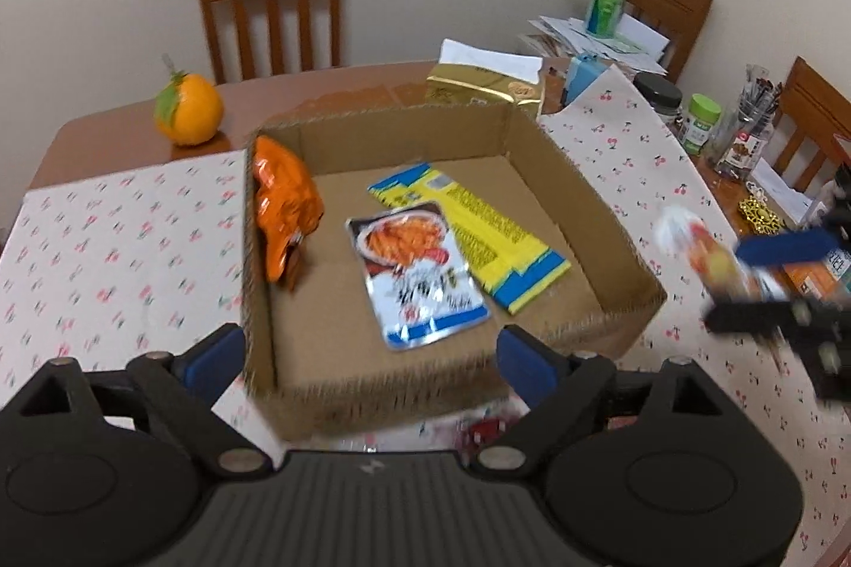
If an outpainting tool extended the scene outward past the orange fruit at (187, 108), away from the silver pouch at (418, 277), which border would grow, right or left?
left
Which half, bottom or top, does the open cardboard box at (583, 182) occupy after the frame is given a three-quarter turn clockwise?
top
